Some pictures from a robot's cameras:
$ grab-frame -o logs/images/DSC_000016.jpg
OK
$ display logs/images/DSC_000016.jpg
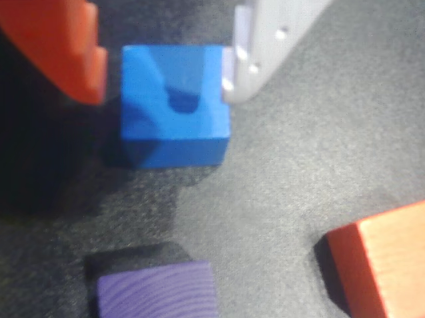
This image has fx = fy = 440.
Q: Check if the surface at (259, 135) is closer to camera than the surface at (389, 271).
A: No
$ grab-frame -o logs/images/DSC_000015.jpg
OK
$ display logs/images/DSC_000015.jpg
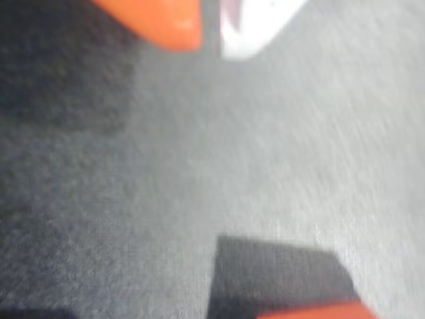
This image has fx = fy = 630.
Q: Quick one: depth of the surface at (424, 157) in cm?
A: 13.1 centimeters
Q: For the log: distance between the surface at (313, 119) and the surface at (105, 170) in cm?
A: 4.3 centimeters
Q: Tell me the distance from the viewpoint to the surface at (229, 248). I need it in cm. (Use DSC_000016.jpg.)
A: 9.2 centimeters
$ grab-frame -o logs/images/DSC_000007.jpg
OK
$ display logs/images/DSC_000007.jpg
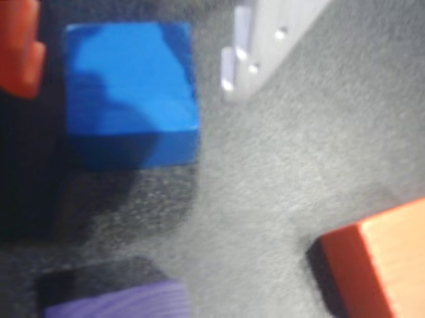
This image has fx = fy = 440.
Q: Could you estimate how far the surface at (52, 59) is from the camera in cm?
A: 8.9 centimeters
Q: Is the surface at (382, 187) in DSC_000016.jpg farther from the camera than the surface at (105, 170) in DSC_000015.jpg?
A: No
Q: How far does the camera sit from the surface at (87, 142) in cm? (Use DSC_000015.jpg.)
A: 11.9 centimeters
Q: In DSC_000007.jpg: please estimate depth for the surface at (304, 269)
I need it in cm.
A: 8.5 centimeters
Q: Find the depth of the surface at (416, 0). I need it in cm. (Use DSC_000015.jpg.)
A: 12.7 centimeters
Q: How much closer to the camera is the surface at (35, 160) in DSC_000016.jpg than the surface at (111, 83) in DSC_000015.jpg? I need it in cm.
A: 2.8 centimeters
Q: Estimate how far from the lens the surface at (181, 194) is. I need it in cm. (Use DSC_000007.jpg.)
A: 8.5 centimeters
